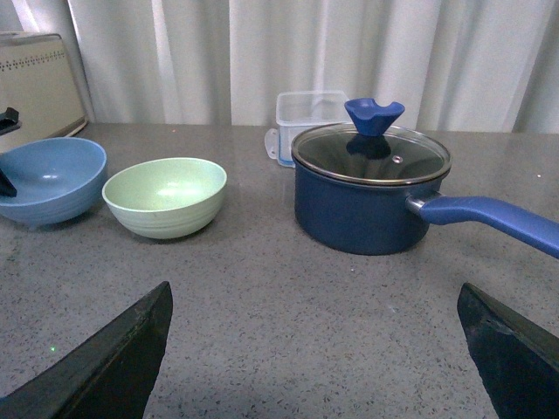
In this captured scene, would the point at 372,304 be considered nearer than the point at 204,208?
Yes

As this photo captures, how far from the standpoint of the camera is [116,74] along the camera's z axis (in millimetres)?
715

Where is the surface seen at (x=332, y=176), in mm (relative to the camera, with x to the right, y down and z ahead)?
(50, -35, 329)

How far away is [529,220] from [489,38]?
548 mm

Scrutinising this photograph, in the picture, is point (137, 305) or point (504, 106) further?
point (504, 106)

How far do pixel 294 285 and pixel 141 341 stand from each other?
253 mm

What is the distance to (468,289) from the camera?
9.7cm

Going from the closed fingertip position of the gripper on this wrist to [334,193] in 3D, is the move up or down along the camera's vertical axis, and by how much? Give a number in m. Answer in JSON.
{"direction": "up", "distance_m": 0.042}

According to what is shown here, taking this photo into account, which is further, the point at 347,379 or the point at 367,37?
the point at 367,37

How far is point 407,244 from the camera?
1.195ft

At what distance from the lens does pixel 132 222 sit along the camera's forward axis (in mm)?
347

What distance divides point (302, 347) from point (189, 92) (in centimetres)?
62.0

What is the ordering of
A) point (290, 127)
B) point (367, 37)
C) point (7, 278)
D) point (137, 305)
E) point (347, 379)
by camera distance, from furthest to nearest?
point (367, 37) > point (290, 127) > point (7, 278) > point (347, 379) > point (137, 305)

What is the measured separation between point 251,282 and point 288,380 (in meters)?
0.106

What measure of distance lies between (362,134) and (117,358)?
34.4cm

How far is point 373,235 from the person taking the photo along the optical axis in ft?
1.140

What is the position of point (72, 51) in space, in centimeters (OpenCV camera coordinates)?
(-42.1, -32.9, 70.0)

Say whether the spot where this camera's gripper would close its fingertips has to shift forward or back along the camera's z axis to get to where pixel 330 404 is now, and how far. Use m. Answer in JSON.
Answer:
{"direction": "forward", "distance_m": 0.128}

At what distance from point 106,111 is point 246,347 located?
691 millimetres

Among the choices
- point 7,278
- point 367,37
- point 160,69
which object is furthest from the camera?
point 160,69

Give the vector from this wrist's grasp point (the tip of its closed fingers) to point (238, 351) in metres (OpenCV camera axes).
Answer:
(-0.040, 0.082, 0.164)

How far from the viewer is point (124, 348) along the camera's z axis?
2.90 inches

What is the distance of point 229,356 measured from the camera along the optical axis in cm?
26.0

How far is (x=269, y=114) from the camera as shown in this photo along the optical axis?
749 mm

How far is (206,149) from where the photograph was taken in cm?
62.9

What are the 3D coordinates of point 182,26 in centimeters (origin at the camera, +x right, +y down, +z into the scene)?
(-18.7, -35.7, 65.8)

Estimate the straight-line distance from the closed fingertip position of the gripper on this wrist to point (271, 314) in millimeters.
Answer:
206
